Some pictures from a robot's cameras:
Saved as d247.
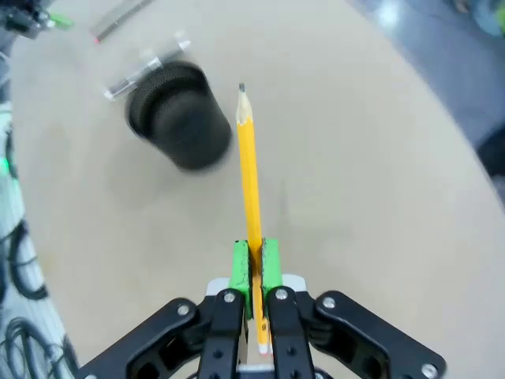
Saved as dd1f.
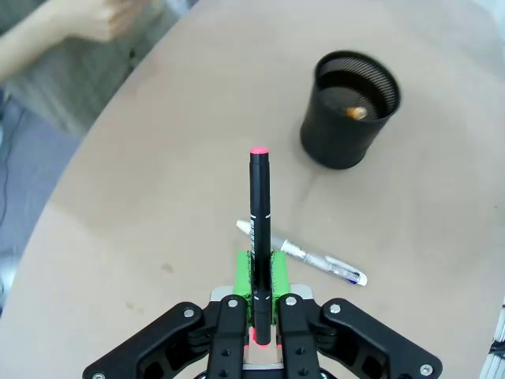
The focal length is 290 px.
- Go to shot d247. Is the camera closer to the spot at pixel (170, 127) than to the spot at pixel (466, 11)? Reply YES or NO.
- YES
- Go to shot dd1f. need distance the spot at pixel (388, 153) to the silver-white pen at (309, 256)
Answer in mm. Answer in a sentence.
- A straight line from the spot at pixel (388, 153) to the silver-white pen at (309, 256) would be 155 mm long.
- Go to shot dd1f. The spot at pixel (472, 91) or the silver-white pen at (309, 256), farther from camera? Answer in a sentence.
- Of the two, the spot at pixel (472, 91) and the silver-white pen at (309, 256), the farther is the spot at pixel (472, 91).
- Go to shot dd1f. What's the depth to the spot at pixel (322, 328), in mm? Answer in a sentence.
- The distance between the lens and the spot at pixel (322, 328) is 95 mm.
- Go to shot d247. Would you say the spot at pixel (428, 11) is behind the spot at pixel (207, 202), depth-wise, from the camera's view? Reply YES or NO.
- YES
